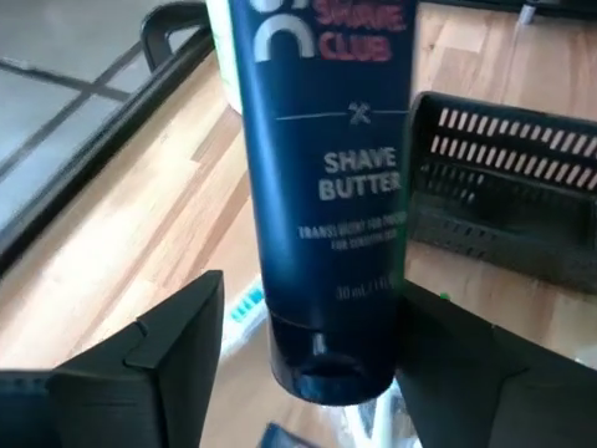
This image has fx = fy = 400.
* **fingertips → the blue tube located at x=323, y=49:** 7 cm
